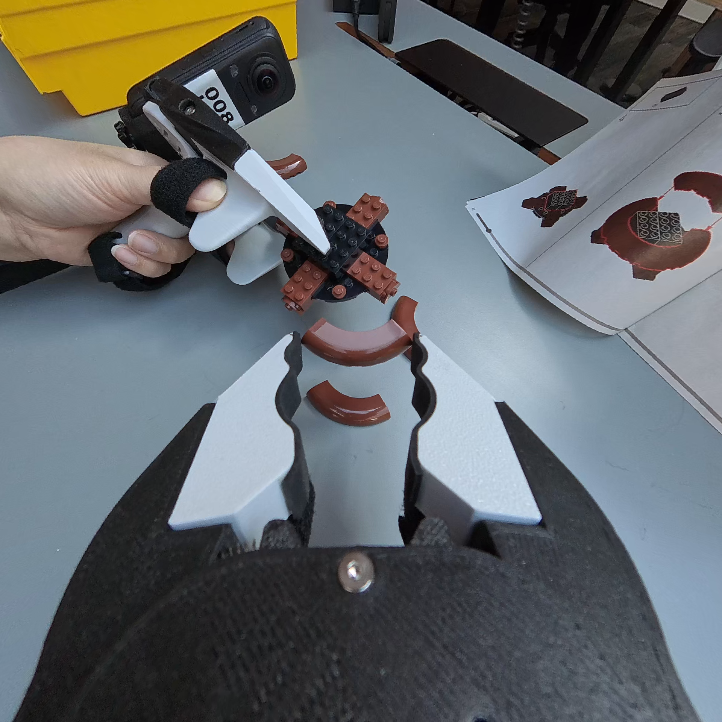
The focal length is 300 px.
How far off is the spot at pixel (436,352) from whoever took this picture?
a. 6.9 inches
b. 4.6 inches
b.
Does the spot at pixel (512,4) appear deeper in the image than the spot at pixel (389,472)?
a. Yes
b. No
a.
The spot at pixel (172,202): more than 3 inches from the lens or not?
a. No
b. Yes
b.
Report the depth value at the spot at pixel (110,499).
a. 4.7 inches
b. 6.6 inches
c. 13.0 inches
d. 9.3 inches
b.
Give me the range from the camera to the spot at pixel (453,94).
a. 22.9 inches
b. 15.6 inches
b.
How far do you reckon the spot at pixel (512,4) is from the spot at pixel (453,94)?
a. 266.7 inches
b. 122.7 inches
b.
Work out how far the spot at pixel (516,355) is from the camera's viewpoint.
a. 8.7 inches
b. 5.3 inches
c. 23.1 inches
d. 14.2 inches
a.
